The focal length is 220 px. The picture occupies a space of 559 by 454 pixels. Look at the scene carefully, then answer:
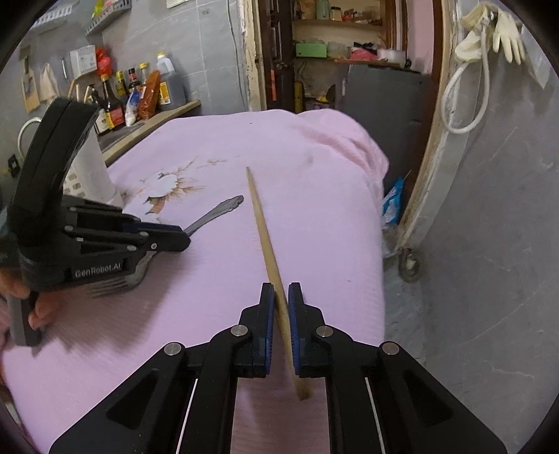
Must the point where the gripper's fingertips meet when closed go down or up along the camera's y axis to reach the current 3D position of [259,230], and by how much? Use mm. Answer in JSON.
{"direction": "up", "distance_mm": 39}

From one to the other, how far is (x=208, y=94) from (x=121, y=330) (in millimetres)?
842

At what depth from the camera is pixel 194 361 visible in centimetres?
6.4

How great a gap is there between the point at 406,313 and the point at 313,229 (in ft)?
3.00

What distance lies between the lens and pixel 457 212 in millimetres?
623

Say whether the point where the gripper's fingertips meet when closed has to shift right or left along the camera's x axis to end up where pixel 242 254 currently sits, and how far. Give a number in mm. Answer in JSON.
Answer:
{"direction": "left", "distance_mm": 28}

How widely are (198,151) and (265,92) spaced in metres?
0.57

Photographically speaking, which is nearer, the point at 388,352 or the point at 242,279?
the point at 388,352

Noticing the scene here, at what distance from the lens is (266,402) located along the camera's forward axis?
93 mm

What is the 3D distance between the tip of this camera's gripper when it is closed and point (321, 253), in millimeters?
49

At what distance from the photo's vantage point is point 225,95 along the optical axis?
0.68 m

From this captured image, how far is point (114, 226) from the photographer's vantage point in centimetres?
14.7

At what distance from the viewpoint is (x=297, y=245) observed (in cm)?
16.6

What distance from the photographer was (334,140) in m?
0.28

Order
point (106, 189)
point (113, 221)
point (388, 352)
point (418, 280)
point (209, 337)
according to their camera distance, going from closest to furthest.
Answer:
1. point (388, 352)
2. point (209, 337)
3. point (113, 221)
4. point (106, 189)
5. point (418, 280)

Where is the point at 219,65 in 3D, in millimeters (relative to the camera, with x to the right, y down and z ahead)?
(-211, -613, 586)

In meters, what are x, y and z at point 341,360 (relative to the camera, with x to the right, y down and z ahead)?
(0.022, 0.043, 0.061)

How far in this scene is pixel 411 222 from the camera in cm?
89.2

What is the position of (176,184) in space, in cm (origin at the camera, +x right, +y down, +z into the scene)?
(-13.0, -6.3, 25.0)

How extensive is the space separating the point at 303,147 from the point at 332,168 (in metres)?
0.07

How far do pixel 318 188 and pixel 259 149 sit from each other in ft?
0.41

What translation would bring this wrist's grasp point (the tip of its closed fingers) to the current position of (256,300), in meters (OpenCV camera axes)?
(-0.015, 0.008, 0.009)

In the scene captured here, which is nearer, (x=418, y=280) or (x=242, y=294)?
(x=242, y=294)

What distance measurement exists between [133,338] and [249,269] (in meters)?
0.11

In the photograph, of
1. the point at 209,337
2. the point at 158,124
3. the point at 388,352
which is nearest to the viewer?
the point at 388,352

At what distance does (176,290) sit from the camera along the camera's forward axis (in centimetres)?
14.7

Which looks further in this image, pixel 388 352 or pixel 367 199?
pixel 367 199
